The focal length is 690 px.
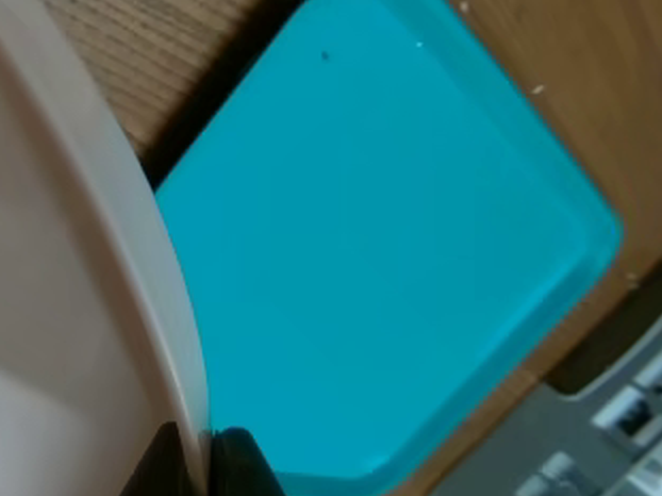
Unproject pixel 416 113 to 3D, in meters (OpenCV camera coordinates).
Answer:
(0.041, -0.067, 0.353)

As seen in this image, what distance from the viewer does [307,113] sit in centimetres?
30.7

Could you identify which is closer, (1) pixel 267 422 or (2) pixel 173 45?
(2) pixel 173 45

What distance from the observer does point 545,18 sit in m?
0.372

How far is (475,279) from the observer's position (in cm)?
49.8

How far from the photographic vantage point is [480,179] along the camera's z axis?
0.424m

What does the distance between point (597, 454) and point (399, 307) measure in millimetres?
312

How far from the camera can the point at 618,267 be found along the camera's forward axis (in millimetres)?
633

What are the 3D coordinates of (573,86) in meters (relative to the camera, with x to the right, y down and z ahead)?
(0.137, -0.094, 0.425)

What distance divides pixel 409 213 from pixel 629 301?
366 millimetres

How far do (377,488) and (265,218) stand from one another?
1.153 feet

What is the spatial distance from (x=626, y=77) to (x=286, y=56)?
0.867ft

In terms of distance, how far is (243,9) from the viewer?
25.9 centimetres

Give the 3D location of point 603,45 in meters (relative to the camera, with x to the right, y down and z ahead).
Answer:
(0.152, -0.115, 0.418)

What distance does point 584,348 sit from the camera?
2.272ft

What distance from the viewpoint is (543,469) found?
68.0cm

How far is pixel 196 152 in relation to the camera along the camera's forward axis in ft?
0.919

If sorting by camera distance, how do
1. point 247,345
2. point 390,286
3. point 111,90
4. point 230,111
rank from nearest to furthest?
1. point 111,90
2. point 230,111
3. point 247,345
4. point 390,286

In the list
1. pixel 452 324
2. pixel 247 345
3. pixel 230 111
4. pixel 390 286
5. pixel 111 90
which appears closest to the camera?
pixel 111 90

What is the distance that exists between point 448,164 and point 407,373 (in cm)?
19.0

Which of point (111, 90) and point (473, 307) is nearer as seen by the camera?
point (111, 90)

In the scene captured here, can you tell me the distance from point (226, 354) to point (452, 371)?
0.791 ft

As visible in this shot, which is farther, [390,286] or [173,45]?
[390,286]
